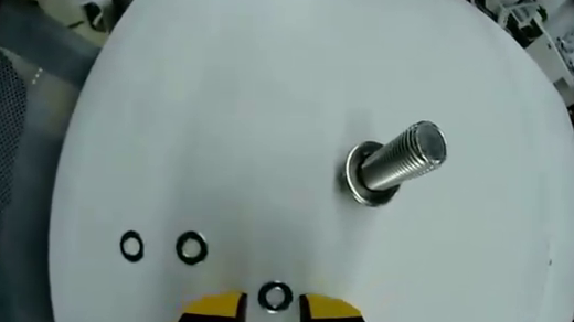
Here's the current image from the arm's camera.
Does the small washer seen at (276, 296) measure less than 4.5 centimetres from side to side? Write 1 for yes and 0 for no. 1
